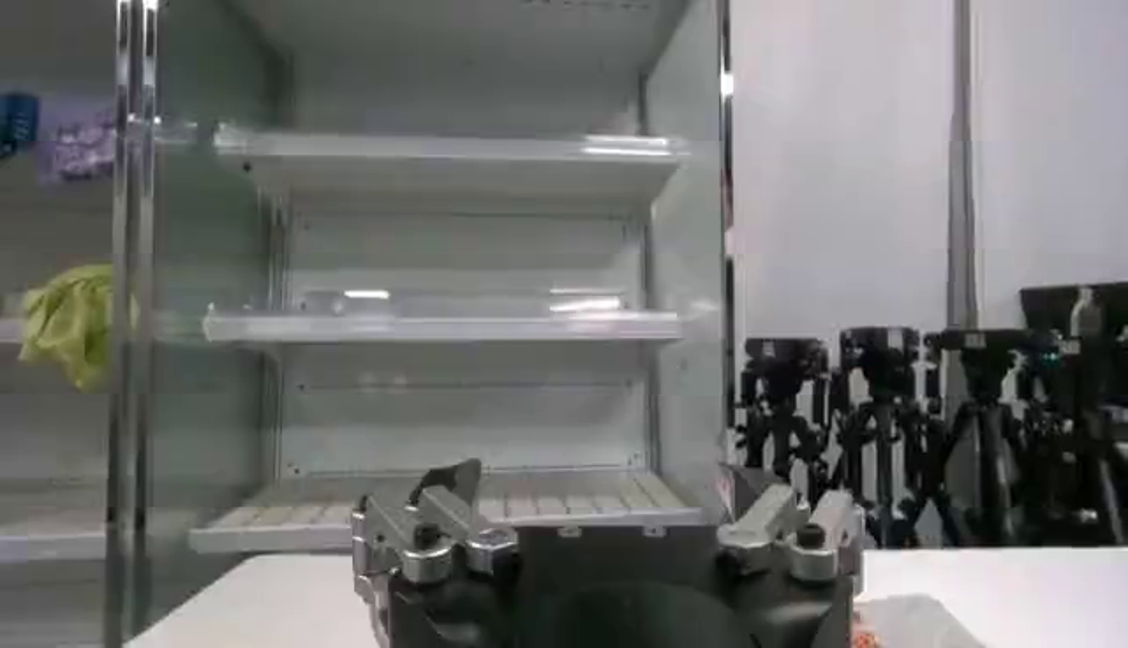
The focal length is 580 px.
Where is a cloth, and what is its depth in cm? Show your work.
Location: (67, 307)
Edge pixels: (64, 371), (70, 271)
Span in pixels = √((70 − 64)² + (371 − 271)²) = 100 px
Physical span ≈ 17.1 cm
Distance = focal length × physical span / span in pixels = 580 × 17.1 / 100 = 99.2 cm
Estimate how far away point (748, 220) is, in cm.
176.3
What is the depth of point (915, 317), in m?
1.839
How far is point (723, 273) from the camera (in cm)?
101.9
